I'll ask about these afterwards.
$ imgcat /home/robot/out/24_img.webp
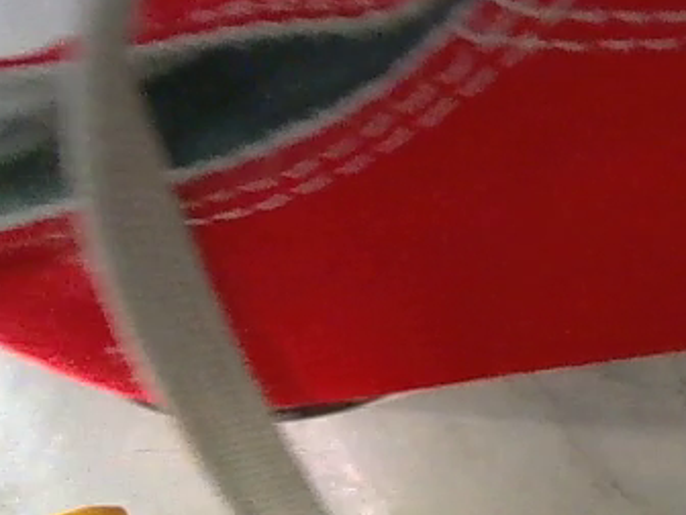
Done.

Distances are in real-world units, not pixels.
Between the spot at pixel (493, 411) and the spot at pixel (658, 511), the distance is 26 mm.
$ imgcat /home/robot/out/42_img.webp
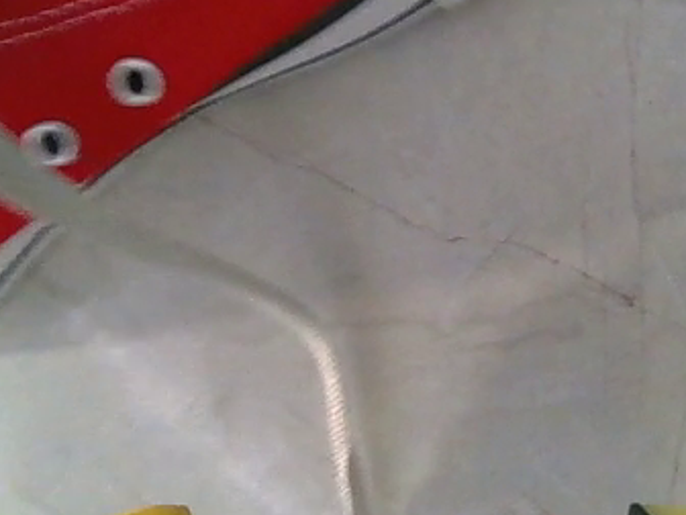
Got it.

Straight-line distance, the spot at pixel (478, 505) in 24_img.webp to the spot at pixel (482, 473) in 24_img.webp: 5 mm.
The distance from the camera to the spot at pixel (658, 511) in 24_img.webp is 105 mm.
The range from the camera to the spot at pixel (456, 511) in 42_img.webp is 165 mm.
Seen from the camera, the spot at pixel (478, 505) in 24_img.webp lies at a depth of 117 mm.
